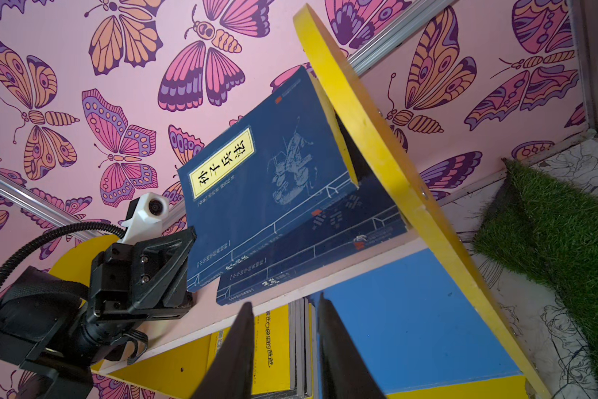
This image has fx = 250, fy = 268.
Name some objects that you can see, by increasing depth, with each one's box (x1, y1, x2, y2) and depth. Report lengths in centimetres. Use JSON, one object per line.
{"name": "yellow wooden bookshelf", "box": [294, 5, 551, 398], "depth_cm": 12.5}
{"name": "yellow book", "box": [306, 303, 320, 399], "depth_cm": 39.9}
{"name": "yellow book", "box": [207, 305, 291, 395], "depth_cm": 40.0}

